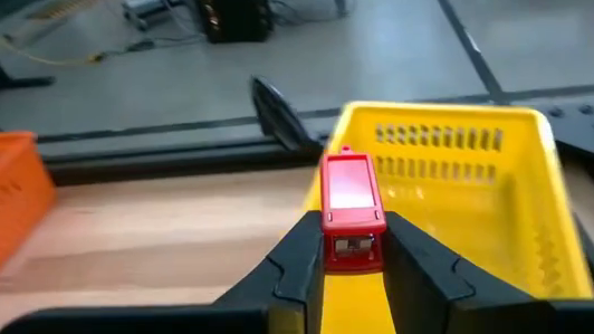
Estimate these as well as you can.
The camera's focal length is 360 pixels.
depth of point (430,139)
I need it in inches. Point (430,139) sits about 8.8 inches away.
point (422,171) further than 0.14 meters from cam Yes.
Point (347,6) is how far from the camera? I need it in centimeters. Approximately 281.5 centimeters.
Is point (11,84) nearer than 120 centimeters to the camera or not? No.
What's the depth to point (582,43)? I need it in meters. 1.863 meters from the camera.
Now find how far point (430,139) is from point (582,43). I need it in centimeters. About 231.1 centimeters.
